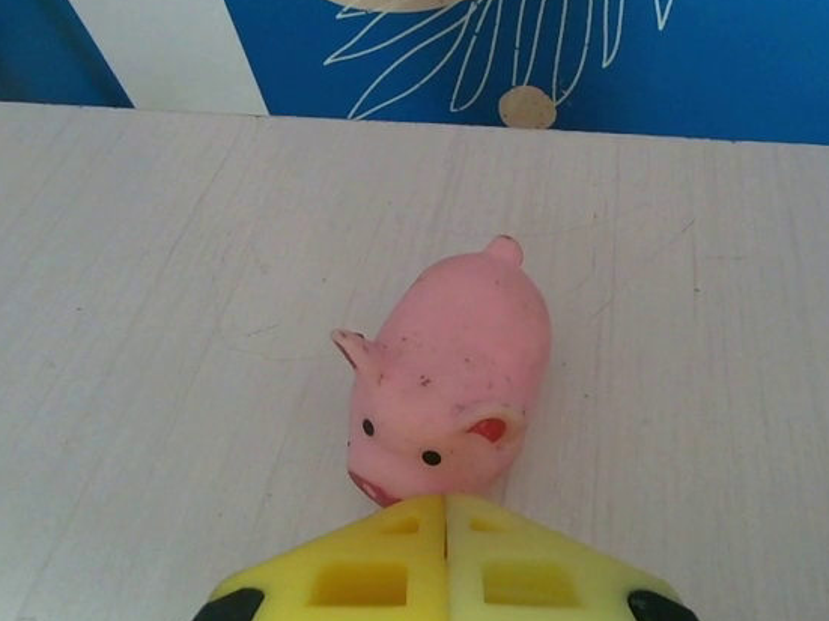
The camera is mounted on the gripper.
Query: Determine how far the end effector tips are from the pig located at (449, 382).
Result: 0.024 meters
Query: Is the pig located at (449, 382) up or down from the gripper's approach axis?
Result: up
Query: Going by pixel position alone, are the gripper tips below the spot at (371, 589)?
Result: no
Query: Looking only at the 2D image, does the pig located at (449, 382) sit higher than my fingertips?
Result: yes
